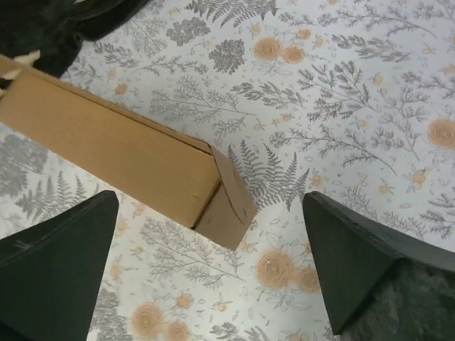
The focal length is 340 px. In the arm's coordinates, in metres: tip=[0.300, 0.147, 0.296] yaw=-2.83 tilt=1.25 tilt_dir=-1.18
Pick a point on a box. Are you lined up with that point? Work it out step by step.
Box: pixel (163, 166)
Going straight down, the gripper lands at: (272, 253)
Gap right in the image ≈ -0.068 m
Gap up in the image ≈ 0.057 m
Image right, in the arm's axes = (cos(yaw), sin(yaw)) = (cos(-2.83), sin(-2.83)) = (-0.952, -0.307)
Image up, in the arm's axes = (-sin(yaw), cos(yaw)) = (0.307, -0.952)
Move = gap right × image right + gap up × image up = -0.068 × (-0.952, -0.307) + 0.057 × (0.307, -0.952) = (0.082, -0.033) m
New position = tip + move = (0.300, 0.147) + (0.082, -0.033) = (0.382, 0.114) m
Distance to move = √(0.082² + (-0.033)²) = 0.088 m
Lined up (within 0.02 m)? 0.088 ≥ 0.02, so no
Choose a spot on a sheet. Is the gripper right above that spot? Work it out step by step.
Sheet: pixel (350, 74)
Going straight down, the gripper lands at: (272, 253)
Gap right in the image ≈ 0.124 m
Gap up in the image ≈ 0.234 m
Image right, in the arm's axes = (cos(yaw), sin(yaw)) = (cos(-2.83), sin(-2.83)) = (-0.952, -0.307)
Image up, in the arm's axes = (-sin(yaw), cos(yaw)) = (0.307, -0.952)
Move = gap right × image right + gap up × image up = 0.124 × (-0.952, -0.307) + 0.234 × (0.307, -0.952) = (-0.046, -0.261) m
New position = tip + move = (0.300, 0.147) + (-0.046, -0.261) = (0.254, -0.114) m
Distance to move = √((-0.046)² + (-0.261)²) = 0.265 m
Lined up (within 0.02 m)? 0.265 ≥ 0.02, so no
